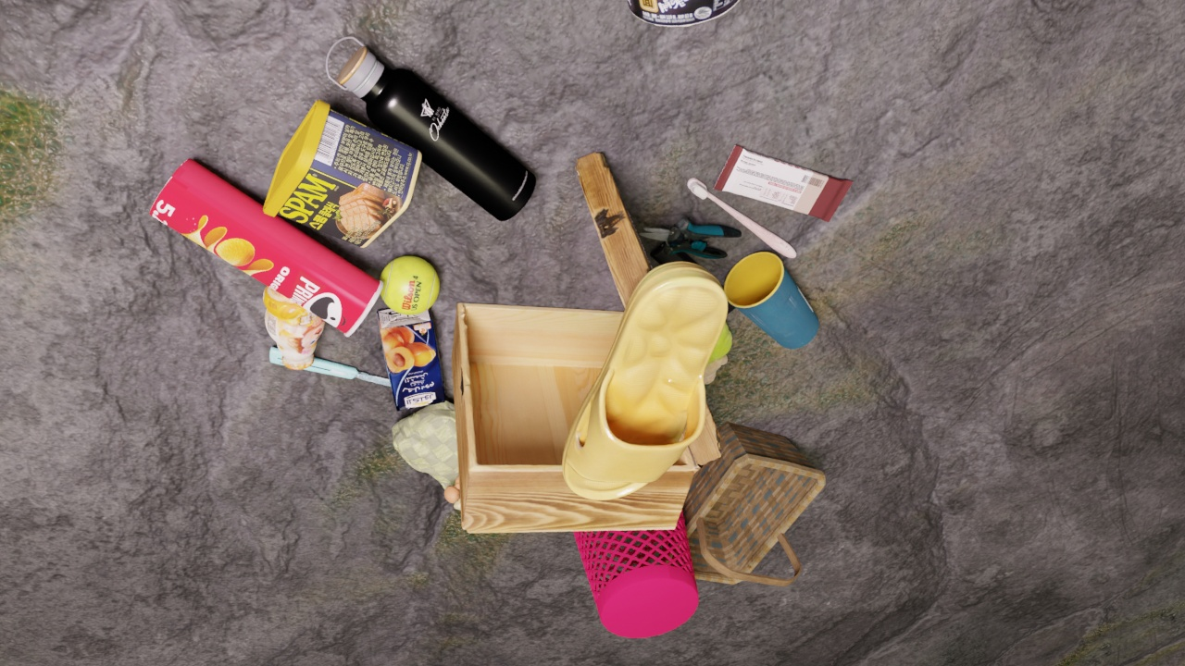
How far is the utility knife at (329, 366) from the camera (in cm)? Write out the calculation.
Edges: (269, 353), (390, 385)
True size parallel to the image plane ~ 15.2 cm
Apparent size = sqrt((390 - 269)**2 + (385 - 353)**2) = 125 px
Focal length ~ 850 px
Distance = focal length * true size / apparent size = 850 * 15.2 / 125 = 103.4 cm
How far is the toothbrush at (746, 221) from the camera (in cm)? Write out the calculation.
Edges: (687, 181), (795, 257)
True size parallel to the image plane ~ 15.3 cm
Apparent size = sqrt((795 - 687)**2 + (257 - 181)**2) = 132 px
Distance = focal length * true size / apparent size = 850 * 15.3 / 132 = 98.5 cm
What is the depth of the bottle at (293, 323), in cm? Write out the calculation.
Edges: (266, 287), (308, 367)
True size parallel to the image plane ~ 10.0 cm
Apparent size = sqrt((308 - 266)**2 + (367 - 287)**2) = 90 px
Distance = focal length * true size / apparent size = 850 * 10.0 / 90 = 94.4 cm
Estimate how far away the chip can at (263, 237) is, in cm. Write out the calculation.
Edges: (166, 183), (372, 309)
True size parallel to the image plane ~ 24.5 cm
Apparent size = sqrt((372 - 166)**2 + (309 - 183)**2) = 241 px
Distance = focal length * true size / apparent size = 850 * 24.5 / 241 = 86.4 cm
